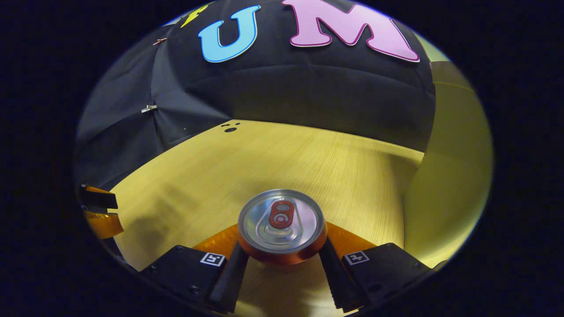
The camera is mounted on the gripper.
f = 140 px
Query: The spot at pixel <239, 194> or the spot at pixel <357, 231>, which one's closer? Answer in a sentence.
Result: Checking the spot at pixel <357, 231> against the spot at pixel <239, 194>, the one with less depth is the spot at pixel <357, 231>.
Query: How far into the scene is the spot at pixel <321, 125>, counting from the camera, in centimetres? Answer in a sentence.
Result: The spot at pixel <321, 125> has a depth from the camera of 48.8 centimeters.
Query: What's the z-distance of the spot at pixel <167, 163> from the camera, in centimetres? Answer in a sentence.
Result: The z-distance from the camera to the spot at pixel <167, 163> is 35.0 centimeters.
